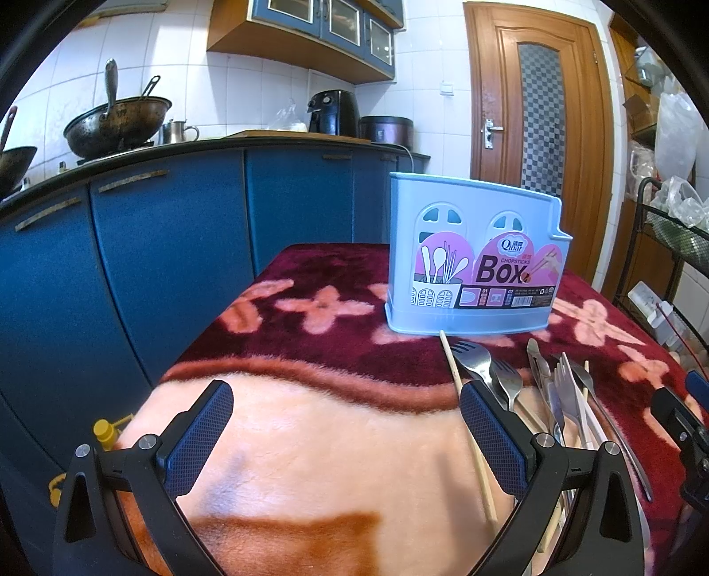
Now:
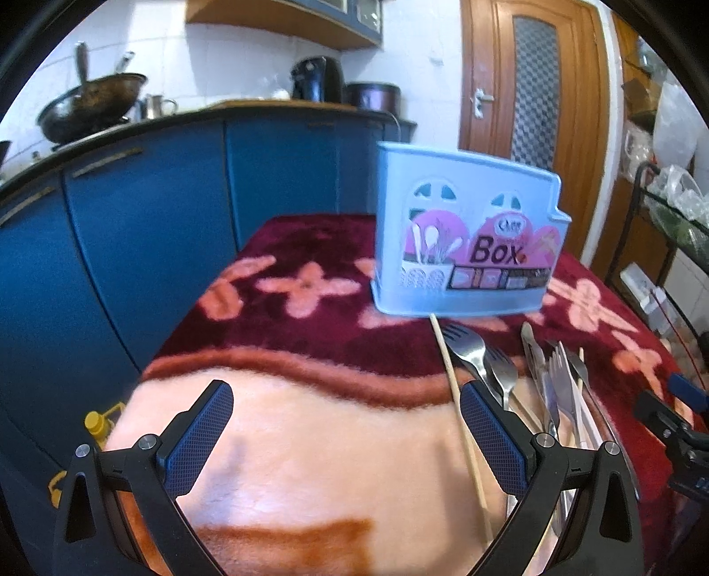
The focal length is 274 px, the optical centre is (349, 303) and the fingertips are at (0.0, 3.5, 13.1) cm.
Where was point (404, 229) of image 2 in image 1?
[414, 251]
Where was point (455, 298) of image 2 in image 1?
[464, 317]
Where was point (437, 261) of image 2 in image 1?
[445, 281]
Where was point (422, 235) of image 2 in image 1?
[431, 257]
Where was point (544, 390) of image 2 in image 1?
[549, 397]
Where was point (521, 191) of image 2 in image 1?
[522, 213]
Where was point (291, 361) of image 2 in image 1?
[307, 369]
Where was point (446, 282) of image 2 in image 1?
[455, 301]
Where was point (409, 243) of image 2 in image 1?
[419, 264]
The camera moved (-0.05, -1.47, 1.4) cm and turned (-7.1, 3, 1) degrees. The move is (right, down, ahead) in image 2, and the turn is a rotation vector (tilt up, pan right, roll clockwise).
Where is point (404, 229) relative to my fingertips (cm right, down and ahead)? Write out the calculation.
Match in image 1: (414, 251)
Lens distortion: too large to triangulate
Depth ~ 19.7 cm
Right of the camera ~ 4.2 cm
Down from the camera ~ -5.5 cm
From the fingertips = (right, down, depth) - fingertips = (4.2, -5.5, 19.7) - (0.0, 3.5, 13.1) = (4.2, -9.0, 6.6) cm
Is that point where the fingertips would close? no
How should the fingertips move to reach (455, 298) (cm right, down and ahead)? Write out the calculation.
Match in image 1: (464, 317)
Lens distortion: small
Without the rotation = (464, 317) rotated by (7.1, -3, -1) degrees = (448, 281)
Shift in y = 281 - 298 = -17 px
Pixels from centre = 281 - 303 = -22 px
Depth = (focal length * move down - pixels from centre * move ahead) / shift = (274 * (-1.47) - (-22) * 1.4) / (-17) = (-402.78 - (-30.8)) / (-17) = -371.98 / (-17) = 21.9 cm
Right of the camera ~ 9.0 cm
Down from the camera ~ -0.4 cm
From the fingertips = (right, down, depth) - fingertips = (9.0, -0.4, 21.9) - (0.0, 3.5, 13.1) = (9.0, -3.9, 8.8) cm
Is that point where the fingertips would close? no
